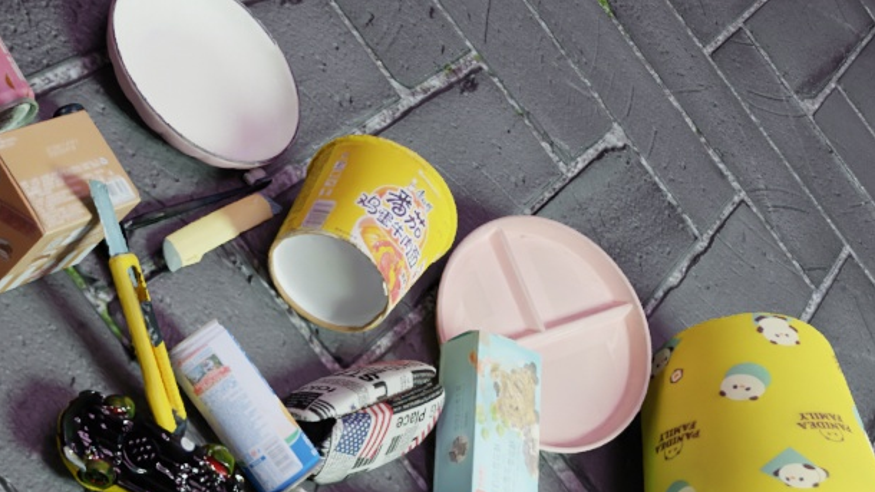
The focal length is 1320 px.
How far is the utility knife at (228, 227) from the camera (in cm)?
107.1
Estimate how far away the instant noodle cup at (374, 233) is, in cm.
107.8
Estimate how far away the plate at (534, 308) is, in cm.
121.4
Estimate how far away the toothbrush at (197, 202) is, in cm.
106.8
